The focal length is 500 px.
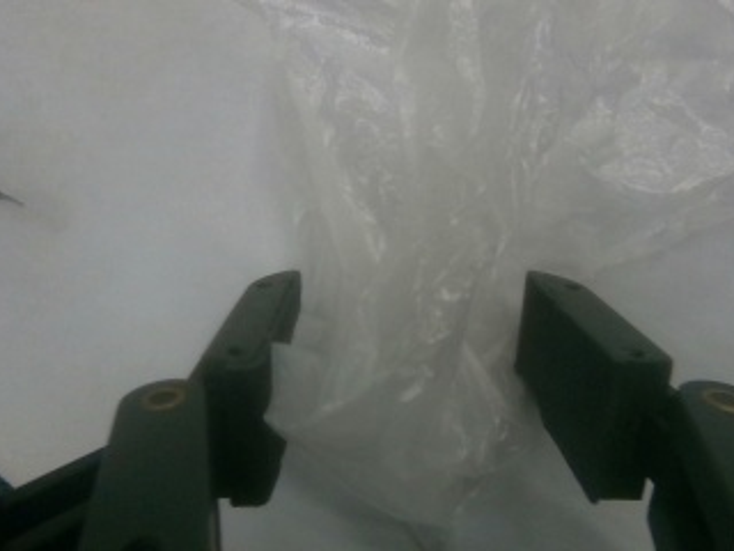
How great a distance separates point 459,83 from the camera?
138 mm

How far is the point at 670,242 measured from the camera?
0.407 feet

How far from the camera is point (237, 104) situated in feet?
0.437

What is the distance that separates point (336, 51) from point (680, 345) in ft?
0.376

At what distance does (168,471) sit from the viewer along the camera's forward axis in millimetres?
54

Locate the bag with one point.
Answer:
(420, 345)

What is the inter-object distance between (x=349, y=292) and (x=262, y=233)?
2.5cm

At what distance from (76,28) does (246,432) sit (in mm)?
143

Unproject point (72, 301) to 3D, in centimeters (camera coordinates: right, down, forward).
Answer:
(-7.4, 0.7, 12.4)

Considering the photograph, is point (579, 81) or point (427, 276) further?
point (579, 81)

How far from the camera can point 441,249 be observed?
0.118 meters

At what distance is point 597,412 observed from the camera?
73mm

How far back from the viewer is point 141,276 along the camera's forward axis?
0.126 meters

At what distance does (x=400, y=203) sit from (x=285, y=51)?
5.6 cm

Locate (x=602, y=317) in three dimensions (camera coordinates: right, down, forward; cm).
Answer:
(3.9, 0.7, 8.1)

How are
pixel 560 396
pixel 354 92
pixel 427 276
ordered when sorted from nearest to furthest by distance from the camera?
pixel 560 396, pixel 427 276, pixel 354 92

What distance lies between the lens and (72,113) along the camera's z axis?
140 millimetres

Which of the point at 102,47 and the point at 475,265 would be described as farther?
the point at 102,47
